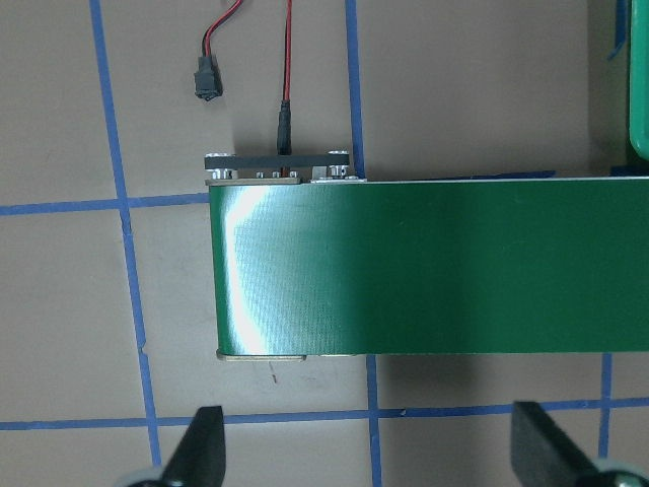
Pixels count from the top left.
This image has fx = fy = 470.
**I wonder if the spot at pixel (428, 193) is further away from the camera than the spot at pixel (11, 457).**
nope

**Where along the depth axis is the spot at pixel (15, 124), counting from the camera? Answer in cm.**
46.4

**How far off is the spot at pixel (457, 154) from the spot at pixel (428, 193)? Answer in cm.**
8.8

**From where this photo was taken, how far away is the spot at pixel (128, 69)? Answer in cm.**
45.1

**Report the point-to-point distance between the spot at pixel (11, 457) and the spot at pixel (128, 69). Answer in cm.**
44.6

